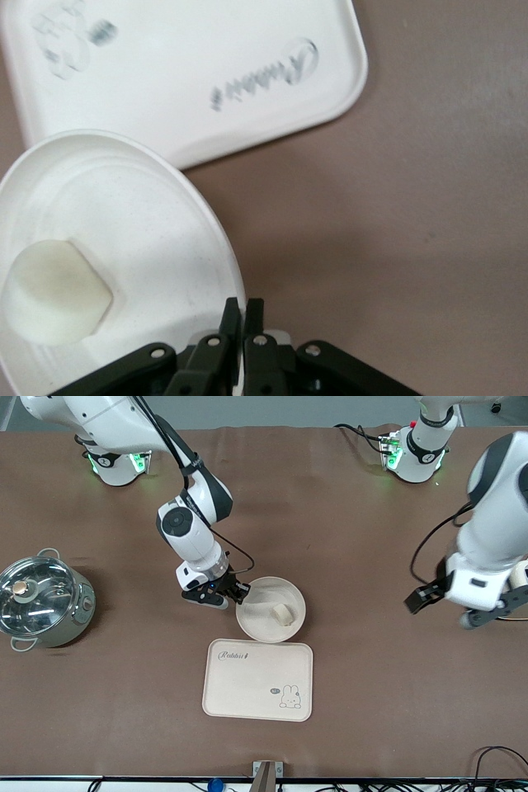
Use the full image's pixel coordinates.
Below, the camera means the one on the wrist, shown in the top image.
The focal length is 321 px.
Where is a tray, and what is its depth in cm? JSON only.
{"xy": [206, 67], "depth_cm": 24.6}
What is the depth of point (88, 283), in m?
0.206
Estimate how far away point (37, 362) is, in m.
0.220
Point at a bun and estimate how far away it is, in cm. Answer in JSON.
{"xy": [55, 287], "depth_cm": 19.6}
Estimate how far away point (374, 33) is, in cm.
20.9
